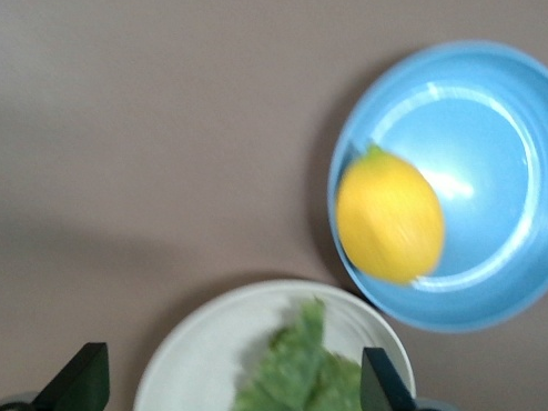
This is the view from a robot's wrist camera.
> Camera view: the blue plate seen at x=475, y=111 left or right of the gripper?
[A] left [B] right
B
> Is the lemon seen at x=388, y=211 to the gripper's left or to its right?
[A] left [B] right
B
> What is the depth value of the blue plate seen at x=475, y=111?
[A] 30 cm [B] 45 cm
A
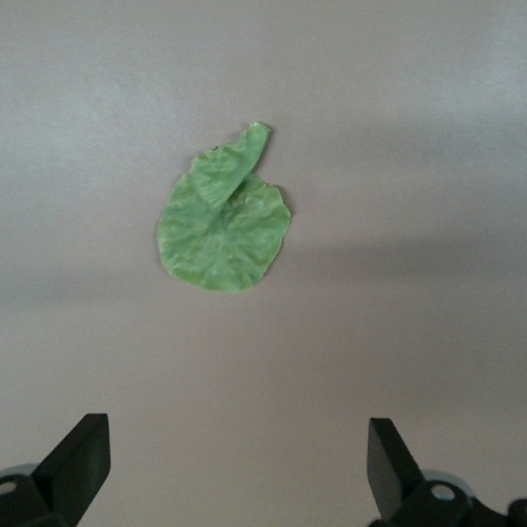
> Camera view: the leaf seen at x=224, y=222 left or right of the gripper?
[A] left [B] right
A
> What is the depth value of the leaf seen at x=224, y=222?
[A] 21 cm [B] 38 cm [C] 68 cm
B
